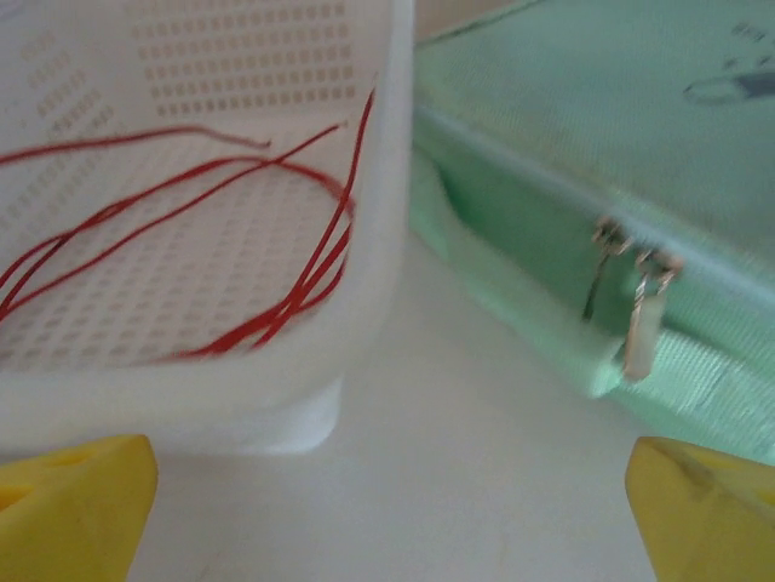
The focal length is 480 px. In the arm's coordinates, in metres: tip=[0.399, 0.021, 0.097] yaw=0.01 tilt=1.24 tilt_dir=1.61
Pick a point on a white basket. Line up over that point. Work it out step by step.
White basket: pixel (259, 69)
Spot straight below the gripper: (417, 574)
Error right in the picture ≈ -0.103 m
Error up in the picture ≈ 0.324 m
Picture right, in the arm's axes = (cos(yaw), sin(yaw)) = (cos(0.01), sin(0.01)) = (1.000, 0.010)
Picture up, in the arm's axes = (-sin(yaw), cos(yaw)) = (-0.010, 1.000)
Move = error right · picture right + error up · picture up = -0.103 · (1.000, 0.010) + 0.324 · (-0.010, 1.000) = (-0.106, 0.323) m
New position = tip + move = (0.399, 0.021) + (-0.106, 0.323) = (0.293, 0.344) m
Length of the move = √((-0.106)² + 0.323²) = 0.340 m
Lined up already (within 0.02 m)? 0.340 ≥ 0.02, so no
